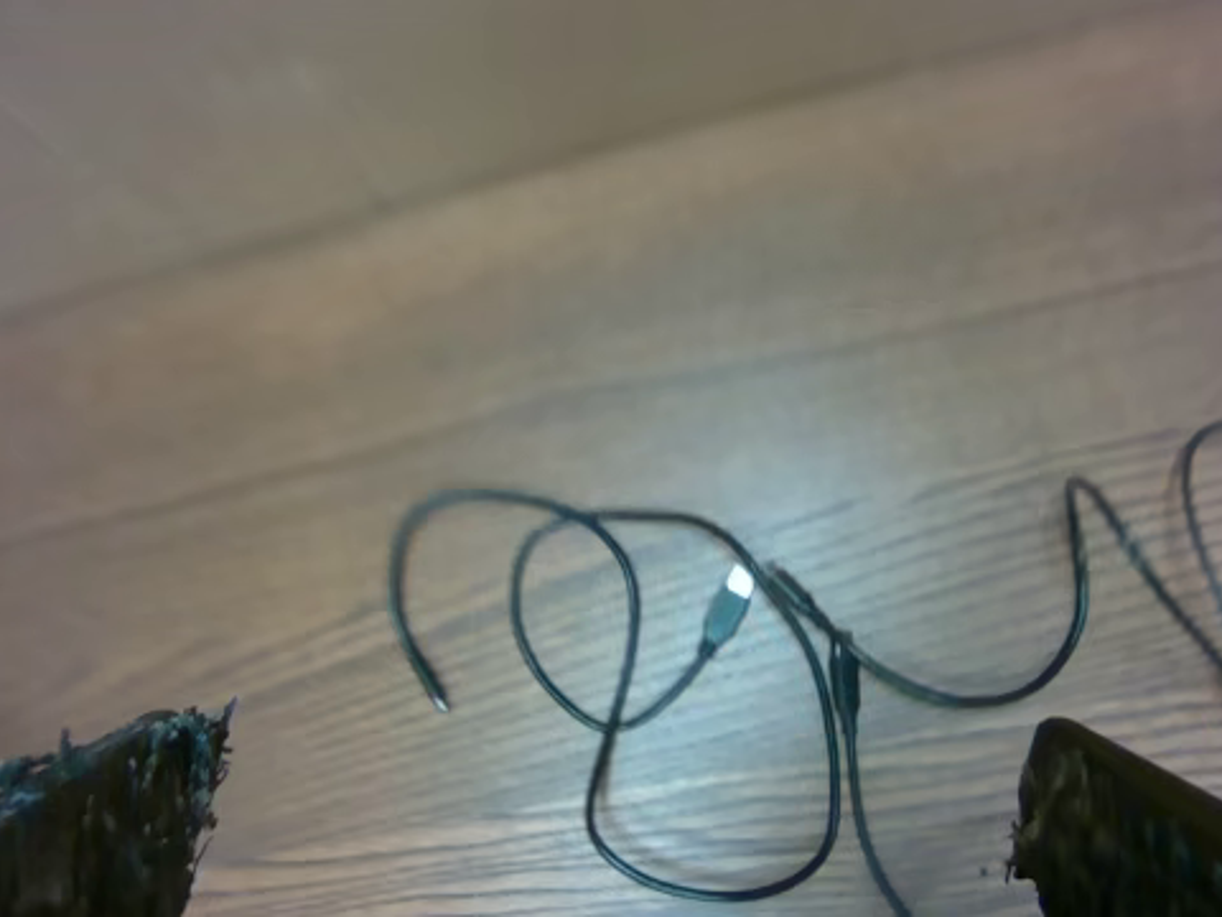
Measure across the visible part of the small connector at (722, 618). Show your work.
True size ≈ 4.7 cm
Opposite edges: (705, 654), (746, 572)
Size in the image = √((746 − 705)² + (654 − 572)²) = 92 px
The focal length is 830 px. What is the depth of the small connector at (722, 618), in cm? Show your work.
Distance = focal length × true size ÷ size in the image = 830 × 4.7 ÷ 92 = 42.4 cm
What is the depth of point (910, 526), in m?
0.421
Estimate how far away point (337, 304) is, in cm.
52.3
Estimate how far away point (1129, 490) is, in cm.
40.7
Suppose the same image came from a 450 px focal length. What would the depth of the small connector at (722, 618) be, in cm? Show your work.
Distance = focal length × true size ÷ size in the image = 450 × 4.7 ÷ 92 = 23.0 cm
